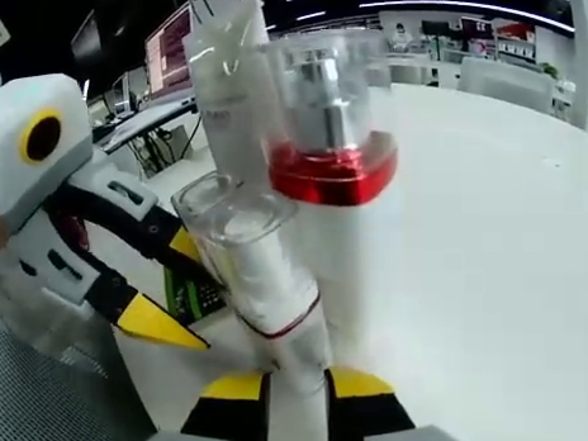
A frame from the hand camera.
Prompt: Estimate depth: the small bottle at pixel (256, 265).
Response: Around 7.7 cm.

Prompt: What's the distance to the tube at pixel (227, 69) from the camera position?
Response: It's roughly 8.9 cm from the lens.

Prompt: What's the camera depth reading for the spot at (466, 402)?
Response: The spot at (466, 402) sits about 10.3 cm away.

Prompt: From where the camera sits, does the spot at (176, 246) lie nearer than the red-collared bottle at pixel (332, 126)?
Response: No

